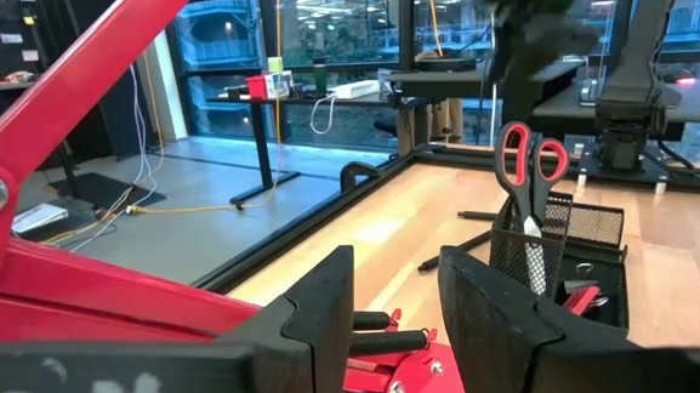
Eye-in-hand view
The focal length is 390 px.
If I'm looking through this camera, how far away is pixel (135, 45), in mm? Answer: 93 millimetres.
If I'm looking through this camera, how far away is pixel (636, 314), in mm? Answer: 353 millimetres.
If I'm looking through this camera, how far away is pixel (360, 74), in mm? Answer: 3408 millimetres.
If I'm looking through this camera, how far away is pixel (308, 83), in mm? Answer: 2530 millimetres.
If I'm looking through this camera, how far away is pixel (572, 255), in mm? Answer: 452 millimetres.
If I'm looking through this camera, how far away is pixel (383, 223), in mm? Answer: 561 millimetres.
